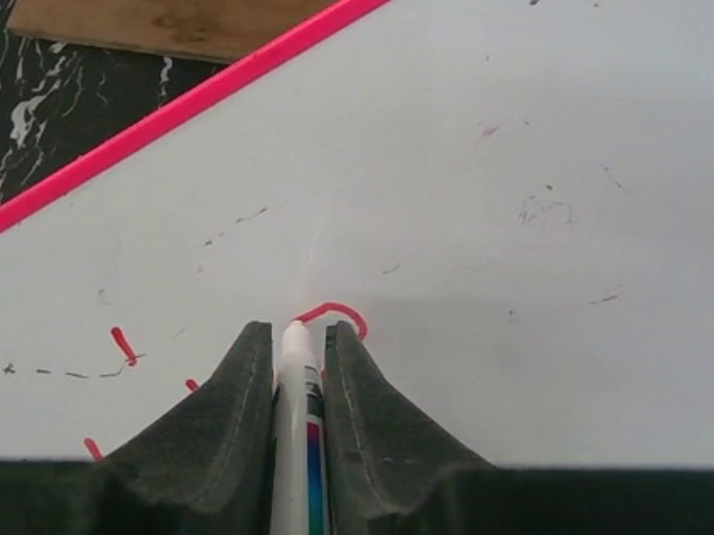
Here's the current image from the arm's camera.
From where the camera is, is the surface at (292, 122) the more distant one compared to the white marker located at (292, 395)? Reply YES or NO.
YES
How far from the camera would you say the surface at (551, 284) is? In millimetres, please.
193 mm
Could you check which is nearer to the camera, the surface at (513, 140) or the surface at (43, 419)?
the surface at (513, 140)
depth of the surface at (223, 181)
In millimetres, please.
183 mm
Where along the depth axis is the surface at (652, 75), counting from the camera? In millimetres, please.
171 mm
